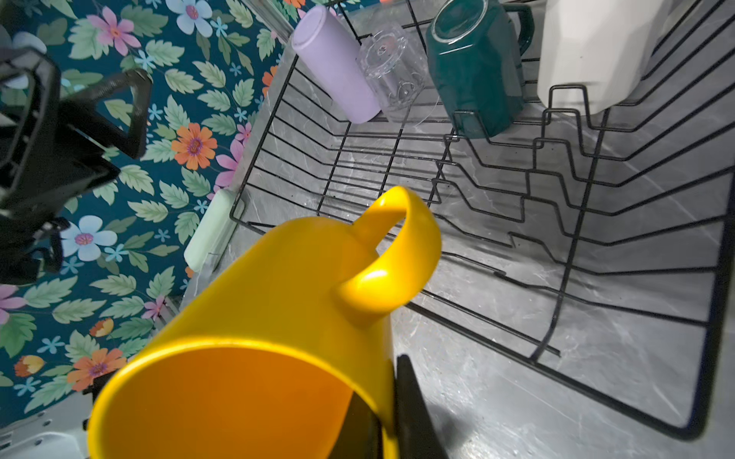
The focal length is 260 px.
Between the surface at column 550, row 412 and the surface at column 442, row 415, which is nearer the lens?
surface at column 550, row 412

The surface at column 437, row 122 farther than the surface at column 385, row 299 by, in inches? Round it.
11

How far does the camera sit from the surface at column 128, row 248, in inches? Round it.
23

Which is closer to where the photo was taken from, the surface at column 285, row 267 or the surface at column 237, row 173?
surface at column 285, row 267

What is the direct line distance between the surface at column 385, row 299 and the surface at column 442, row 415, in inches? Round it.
10

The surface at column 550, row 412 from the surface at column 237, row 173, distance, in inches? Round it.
28

